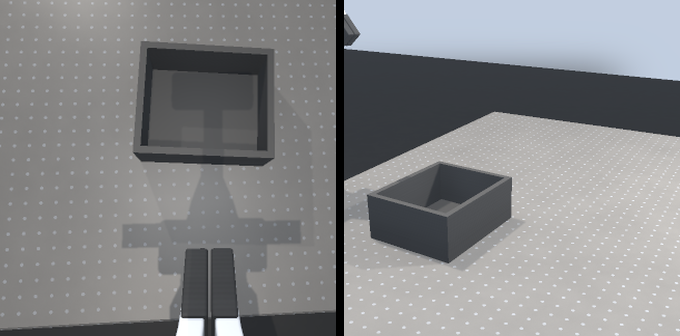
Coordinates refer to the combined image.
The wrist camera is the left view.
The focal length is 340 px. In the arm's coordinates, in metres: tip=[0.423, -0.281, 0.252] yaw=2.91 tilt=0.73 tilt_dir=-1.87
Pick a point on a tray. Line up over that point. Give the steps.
Tray: at (205, 105)
Where the gripper would land if lowered vertically: (197, 235)
Gap right in the picture ≈ 0.006 m
Gap up in the picture ≈ 0.117 m
Picture right, in the arm's axes = (cos(yaw), sin(yaw)) = (cos(2.91), sin(2.91)) = (-0.973, 0.230)
Picture up, in the arm's axes = (-sin(yaw), cos(yaw)) = (-0.230, -0.973)
Move = gap right × picture right + gap up × picture up = 0.006 × (-0.973, 0.230) + 0.117 × (-0.230, -0.973) = (-0.033, -0.112) m
Target = tip + move = (0.423, -0.281) + (-0.033, -0.112) = (0.390, -0.393) m
Distance to move = √((-0.033)² + (-0.112)²) = 0.117 m
Lined up before the move (within 0.02 m)? 0.117 ≥ 0.02, so no
